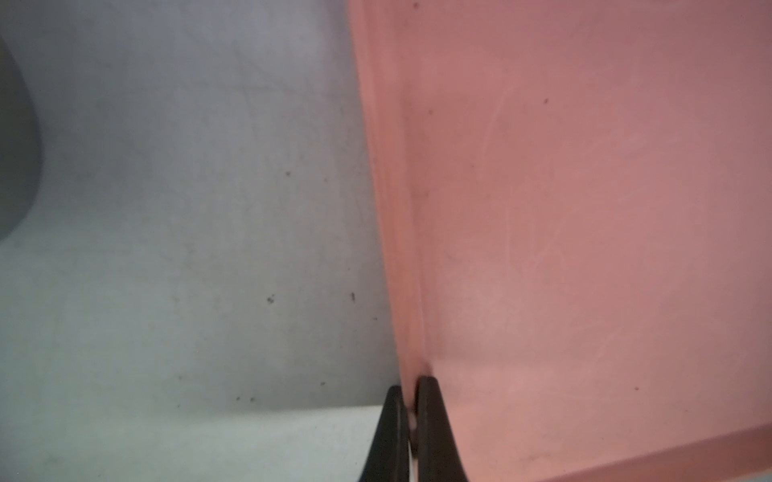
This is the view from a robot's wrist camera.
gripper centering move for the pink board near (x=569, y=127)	right: 4.8 cm, up: 8.0 cm
